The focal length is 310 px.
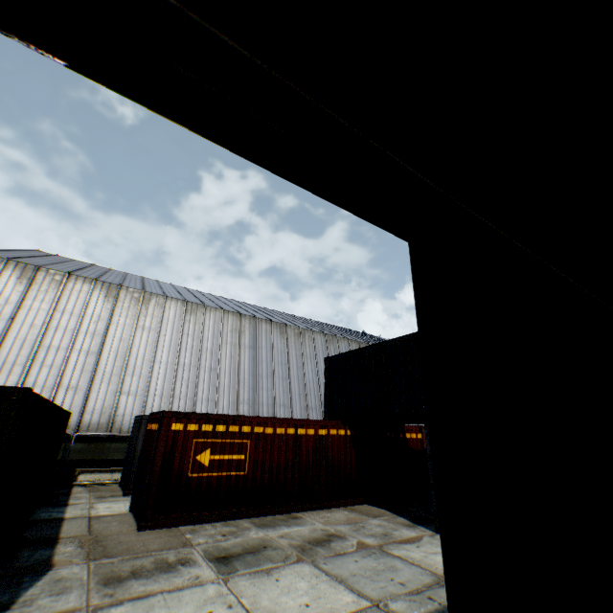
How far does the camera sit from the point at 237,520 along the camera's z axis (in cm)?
928

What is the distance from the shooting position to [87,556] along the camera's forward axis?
643 centimetres

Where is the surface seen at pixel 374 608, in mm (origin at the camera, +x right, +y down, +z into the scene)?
(1086, 4791, 4859)

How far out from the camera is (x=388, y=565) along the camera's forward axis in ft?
21.2

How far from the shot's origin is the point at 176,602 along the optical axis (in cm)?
483

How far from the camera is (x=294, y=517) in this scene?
9805 mm

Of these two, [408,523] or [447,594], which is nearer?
[447,594]

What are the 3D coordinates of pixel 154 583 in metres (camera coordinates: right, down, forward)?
(-2.67, 4.88, 5.39)

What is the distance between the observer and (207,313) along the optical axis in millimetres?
23578

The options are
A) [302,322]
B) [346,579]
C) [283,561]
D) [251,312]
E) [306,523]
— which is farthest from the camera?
[302,322]

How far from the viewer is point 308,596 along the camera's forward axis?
5160mm

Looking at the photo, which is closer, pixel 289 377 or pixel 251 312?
pixel 289 377

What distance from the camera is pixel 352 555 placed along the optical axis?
22.9ft

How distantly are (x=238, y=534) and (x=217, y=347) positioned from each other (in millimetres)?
15639

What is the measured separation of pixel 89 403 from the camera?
1670 cm

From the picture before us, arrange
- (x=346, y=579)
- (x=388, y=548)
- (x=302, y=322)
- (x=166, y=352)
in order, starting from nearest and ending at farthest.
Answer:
(x=346, y=579) → (x=388, y=548) → (x=166, y=352) → (x=302, y=322)

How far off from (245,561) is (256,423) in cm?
446

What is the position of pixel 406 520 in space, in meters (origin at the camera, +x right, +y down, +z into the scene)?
(3.24, 6.94, 9.93)

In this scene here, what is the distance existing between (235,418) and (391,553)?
18.9 feet

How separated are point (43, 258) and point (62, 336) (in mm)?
10124

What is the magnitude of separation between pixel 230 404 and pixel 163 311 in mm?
8062

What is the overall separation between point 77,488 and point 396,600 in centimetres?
1418

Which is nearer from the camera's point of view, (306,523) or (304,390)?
(306,523)
